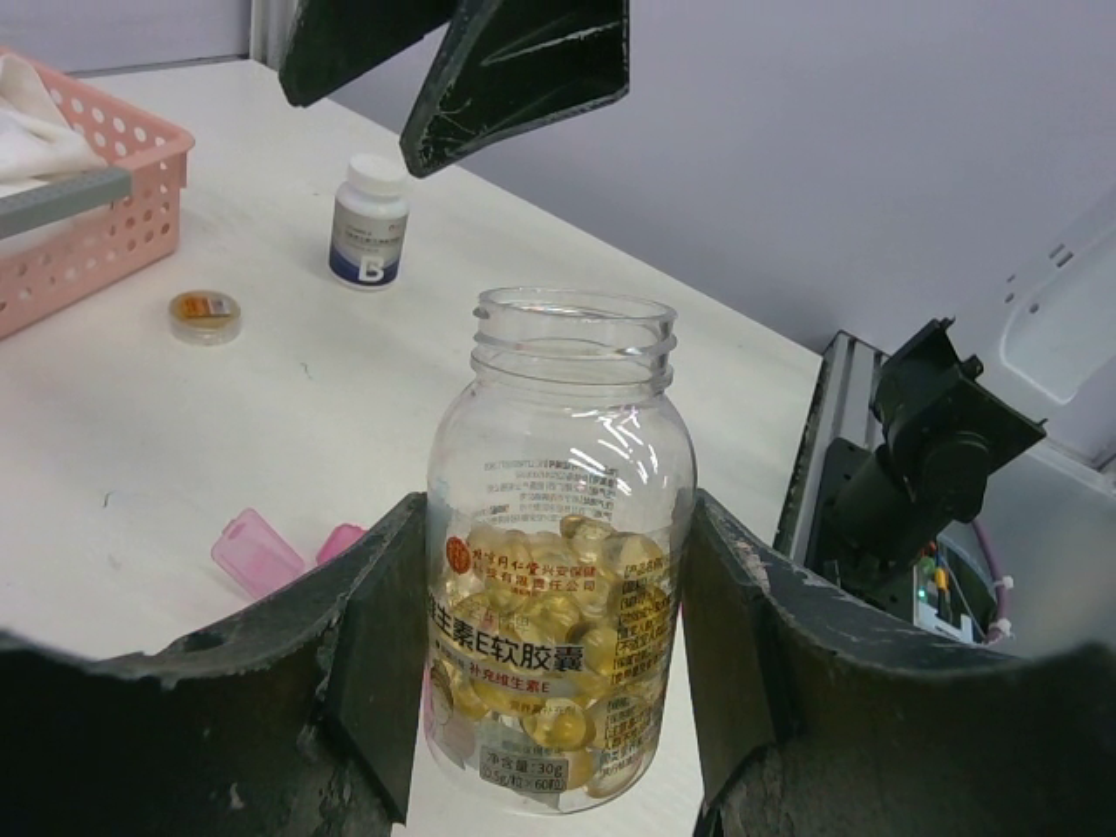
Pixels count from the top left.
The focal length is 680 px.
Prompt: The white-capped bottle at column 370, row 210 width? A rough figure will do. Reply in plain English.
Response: roughly 0.05 m

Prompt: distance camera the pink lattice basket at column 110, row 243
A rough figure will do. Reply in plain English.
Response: Roughly 0.40 m.

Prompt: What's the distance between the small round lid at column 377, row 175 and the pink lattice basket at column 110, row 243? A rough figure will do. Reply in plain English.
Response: About 0.17 m, straight-line.

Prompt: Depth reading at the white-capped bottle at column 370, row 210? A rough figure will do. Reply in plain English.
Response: About 0.46 m from the camera.

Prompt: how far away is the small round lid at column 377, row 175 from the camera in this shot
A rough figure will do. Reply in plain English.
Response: About 0.46 m.

